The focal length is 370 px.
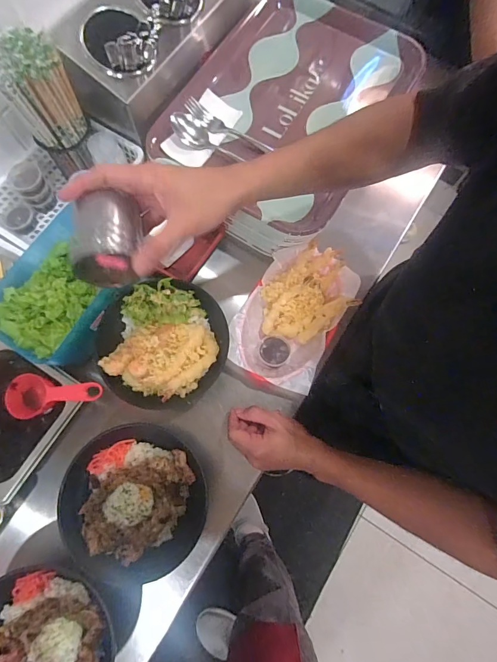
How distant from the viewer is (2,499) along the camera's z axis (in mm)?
467

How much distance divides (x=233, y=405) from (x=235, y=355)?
91 millimetres

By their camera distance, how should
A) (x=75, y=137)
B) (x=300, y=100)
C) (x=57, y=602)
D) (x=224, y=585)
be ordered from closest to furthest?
(x=57, y=602), (x=75, y=137), (x=300, y=100), (x=224, y=585)

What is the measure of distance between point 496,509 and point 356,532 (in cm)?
103.0

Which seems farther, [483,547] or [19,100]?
[19,100]

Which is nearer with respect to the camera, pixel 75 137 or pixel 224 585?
pixel 75 137

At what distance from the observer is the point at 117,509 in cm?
45.3

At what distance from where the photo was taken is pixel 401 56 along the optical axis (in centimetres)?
60.7

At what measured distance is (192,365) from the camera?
1.636 ft

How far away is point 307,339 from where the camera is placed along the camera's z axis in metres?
0.566

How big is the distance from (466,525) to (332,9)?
0.814 metres

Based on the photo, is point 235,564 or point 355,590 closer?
point 235,564

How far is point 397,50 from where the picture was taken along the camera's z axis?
0.608 metres

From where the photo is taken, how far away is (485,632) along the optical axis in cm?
117.7

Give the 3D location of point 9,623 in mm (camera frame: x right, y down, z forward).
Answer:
(-283, 347, 433)

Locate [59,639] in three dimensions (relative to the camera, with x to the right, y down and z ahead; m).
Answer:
(-0.219, 0.359, 0.425)

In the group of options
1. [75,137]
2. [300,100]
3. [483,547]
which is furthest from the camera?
[300,100]

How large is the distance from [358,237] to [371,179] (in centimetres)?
23.7

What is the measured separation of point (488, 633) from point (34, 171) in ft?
5.772

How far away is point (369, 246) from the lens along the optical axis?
63.7 cm

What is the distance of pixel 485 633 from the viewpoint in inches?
46.42

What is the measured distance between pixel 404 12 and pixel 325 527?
172.2 cm

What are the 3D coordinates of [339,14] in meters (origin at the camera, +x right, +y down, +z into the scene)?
(0.161, -0.561, 0.647)
